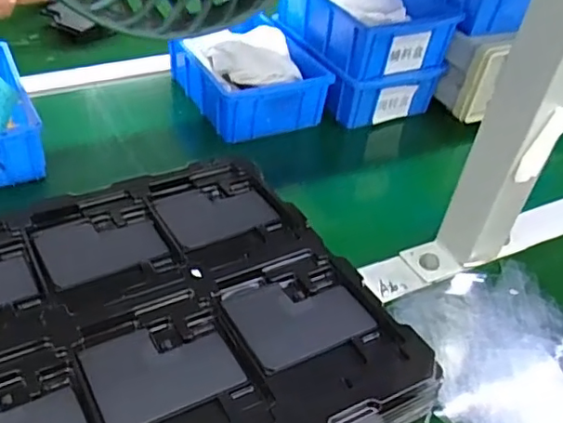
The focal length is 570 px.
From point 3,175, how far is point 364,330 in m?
0.37

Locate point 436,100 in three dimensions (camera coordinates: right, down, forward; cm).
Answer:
(19.2, -13.7, 74.2)

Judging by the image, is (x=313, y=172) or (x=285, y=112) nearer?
(x=285, y=112)

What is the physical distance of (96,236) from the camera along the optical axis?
1.467ft

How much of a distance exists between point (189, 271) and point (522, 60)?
0.28 m

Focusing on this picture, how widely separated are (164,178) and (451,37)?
15.48 inches

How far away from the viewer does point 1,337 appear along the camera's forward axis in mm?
356

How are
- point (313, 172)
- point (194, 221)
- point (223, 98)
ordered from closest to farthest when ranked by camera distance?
point (194, 221) < point (223, 98) < point (313, 172)

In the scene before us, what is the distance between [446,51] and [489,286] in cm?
31.7

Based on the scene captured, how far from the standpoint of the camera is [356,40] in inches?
24.97

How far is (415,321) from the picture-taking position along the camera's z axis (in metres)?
0.47

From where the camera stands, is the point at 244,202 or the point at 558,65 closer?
the point at 558,65

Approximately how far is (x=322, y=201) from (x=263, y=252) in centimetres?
31.7

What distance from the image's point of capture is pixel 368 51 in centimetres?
63.7

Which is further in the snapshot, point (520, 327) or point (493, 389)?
point (520, 327)

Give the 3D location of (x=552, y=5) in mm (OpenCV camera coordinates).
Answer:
(172, -131, 391)

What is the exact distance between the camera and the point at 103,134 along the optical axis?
2.100 ft

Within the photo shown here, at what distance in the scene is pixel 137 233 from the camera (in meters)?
0.45

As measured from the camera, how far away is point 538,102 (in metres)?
0.41

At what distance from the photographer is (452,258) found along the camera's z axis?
51.7 cm

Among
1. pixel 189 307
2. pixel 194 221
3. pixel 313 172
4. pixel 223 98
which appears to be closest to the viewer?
pixel 189 307

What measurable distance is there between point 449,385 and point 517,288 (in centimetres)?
13.8

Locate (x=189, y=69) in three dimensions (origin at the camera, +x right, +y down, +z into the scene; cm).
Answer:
(-11.2, -17.0, 69.1)
